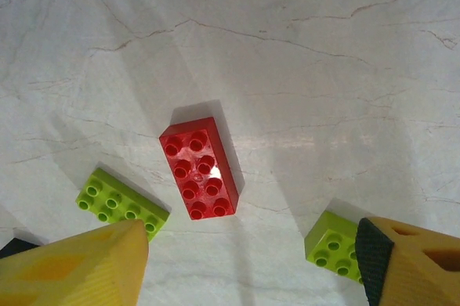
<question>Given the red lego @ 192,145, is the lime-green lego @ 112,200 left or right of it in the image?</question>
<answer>left</answer>
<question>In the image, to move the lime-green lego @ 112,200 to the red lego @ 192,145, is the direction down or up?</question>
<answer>up</answer>
